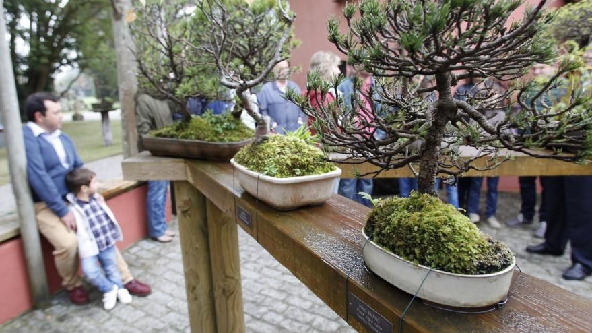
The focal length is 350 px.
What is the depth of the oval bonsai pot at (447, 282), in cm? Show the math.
Edges: (363, 259), (510, 286)
Real size ≈ 33.8 cm
Size in the image = √((510 − 363)² + (286 − 259)²) = 149 px
Distance = focal length × real size ÷ size in the image = 350 × 33.8 ÷ 149 = 79.4 cm
